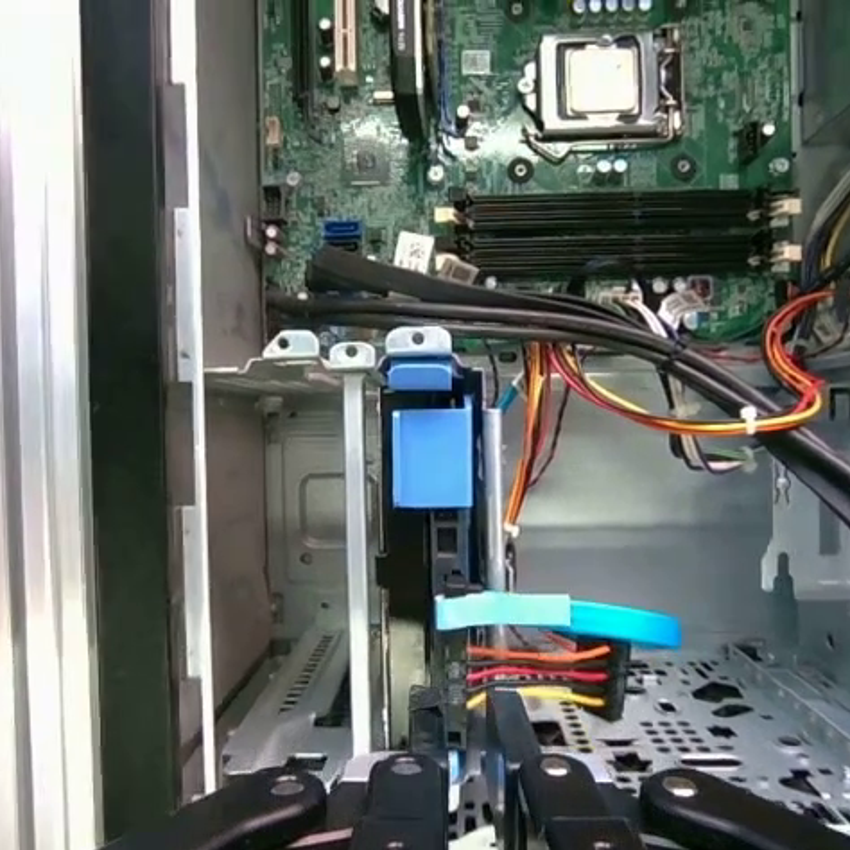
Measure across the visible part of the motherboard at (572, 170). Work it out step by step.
Actual span ≈ 24.3 cm
Opposite edges: (264, 170), (793, 170)
Span in the image = 793 - 264 = 529 px
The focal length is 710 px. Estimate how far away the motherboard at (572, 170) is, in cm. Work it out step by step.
Depth = focal length * actual span / span in the image = 710 * 24.3 / 529 = 32.6 cm
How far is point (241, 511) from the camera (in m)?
0.298
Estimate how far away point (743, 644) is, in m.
0.340
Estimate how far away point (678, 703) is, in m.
0.284
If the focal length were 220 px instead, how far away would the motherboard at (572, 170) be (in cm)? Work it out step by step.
Depth = focal length * actual span / span in the image = 220 * 24.3 / 529 = 10.1 cm
